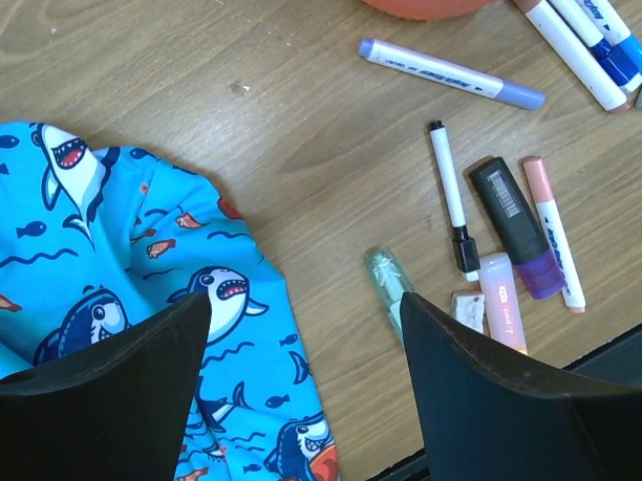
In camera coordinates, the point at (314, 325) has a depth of 0.296 m.
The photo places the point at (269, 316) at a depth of 0.282 m.
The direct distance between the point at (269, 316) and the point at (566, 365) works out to 0.242 m.
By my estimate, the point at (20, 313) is 0.229 m from the camera.
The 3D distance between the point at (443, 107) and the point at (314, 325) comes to 0.173 m.
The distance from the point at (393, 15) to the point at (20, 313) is 0.276 m.
